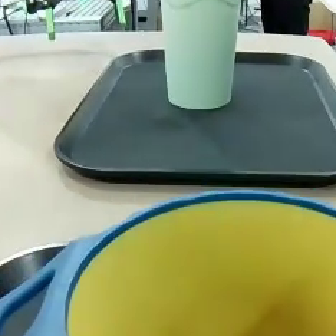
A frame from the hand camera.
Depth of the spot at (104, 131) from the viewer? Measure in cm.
The camera is 47.8 cm from the spot at (104, 131).
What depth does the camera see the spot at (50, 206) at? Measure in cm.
37.6 cm, roughly.
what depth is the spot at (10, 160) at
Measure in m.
0.445 m, roughly.
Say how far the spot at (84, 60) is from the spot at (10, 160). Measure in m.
approx 0.299 m
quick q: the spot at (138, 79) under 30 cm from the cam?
nope
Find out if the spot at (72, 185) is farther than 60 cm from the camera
nope
